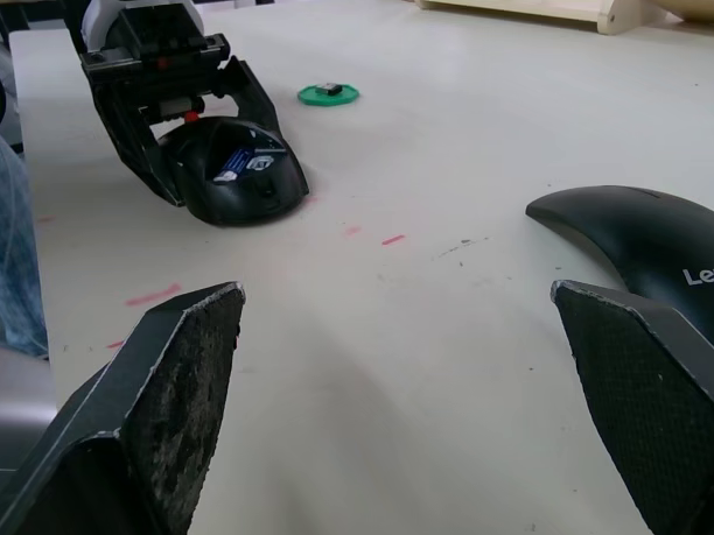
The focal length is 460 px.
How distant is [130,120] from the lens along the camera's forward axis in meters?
0.225

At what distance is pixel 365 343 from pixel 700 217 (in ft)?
0.468

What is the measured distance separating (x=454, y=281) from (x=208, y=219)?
0.117 m

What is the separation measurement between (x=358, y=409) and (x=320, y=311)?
43mm

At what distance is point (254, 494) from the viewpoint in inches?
3.97

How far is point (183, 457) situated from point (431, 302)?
110mm

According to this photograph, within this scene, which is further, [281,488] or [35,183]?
[35,183]

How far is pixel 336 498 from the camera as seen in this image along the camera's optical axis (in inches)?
4.10

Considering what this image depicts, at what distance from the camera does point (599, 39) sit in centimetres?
54.1

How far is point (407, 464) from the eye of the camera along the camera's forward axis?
11.3 cm

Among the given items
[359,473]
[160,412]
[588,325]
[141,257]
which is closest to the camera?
[160,412]

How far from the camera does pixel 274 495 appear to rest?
4.01 inches

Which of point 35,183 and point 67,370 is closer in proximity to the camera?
point 67,370

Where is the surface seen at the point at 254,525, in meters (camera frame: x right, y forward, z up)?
(-0.021, 0.095, -0.054)

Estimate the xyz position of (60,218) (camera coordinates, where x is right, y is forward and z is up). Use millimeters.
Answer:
(-140, 213, 23)

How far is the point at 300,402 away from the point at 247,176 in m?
0.121

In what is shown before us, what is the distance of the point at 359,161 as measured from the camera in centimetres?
26.3

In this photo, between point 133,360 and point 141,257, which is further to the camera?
point 141,257

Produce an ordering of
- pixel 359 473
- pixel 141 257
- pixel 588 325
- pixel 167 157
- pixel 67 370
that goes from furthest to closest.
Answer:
pixel 167 157, pixel 141 257, pixel 67 370, pixel 359 473, pixel 588 325

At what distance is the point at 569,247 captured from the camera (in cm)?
18.9

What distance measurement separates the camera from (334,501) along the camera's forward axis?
0.340 feet

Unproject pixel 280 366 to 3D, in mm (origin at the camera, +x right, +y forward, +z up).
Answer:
(-23, 137, -30)
